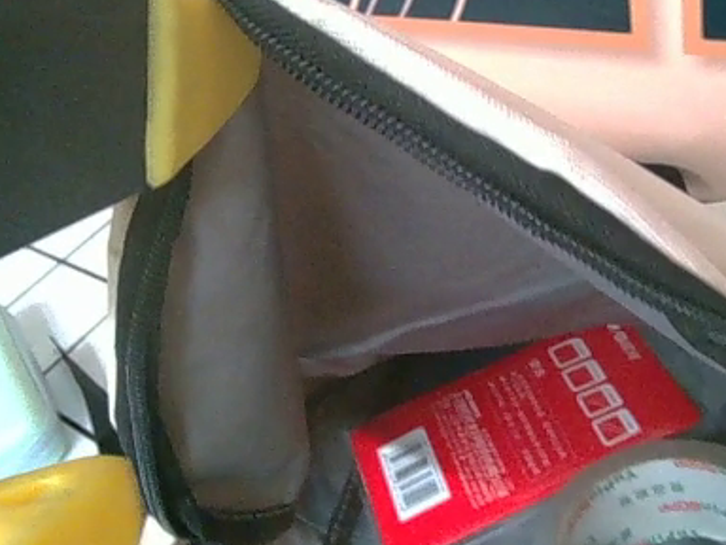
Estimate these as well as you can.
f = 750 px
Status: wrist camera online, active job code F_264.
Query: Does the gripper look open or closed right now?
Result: It looks open.
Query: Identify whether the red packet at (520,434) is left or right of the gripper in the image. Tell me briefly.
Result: Right.
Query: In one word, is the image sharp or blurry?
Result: Blurry
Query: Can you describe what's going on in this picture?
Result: The camera looks into an unzipped, pale-lined bag with a red, barcoded packet and a roll of clear tape inside. Yellow gripper tips show at the left edge, and a white tiled surface is visible beyond the bag.
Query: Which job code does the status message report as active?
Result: The active job code is F_264.
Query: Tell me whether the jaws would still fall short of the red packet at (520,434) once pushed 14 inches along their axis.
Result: no
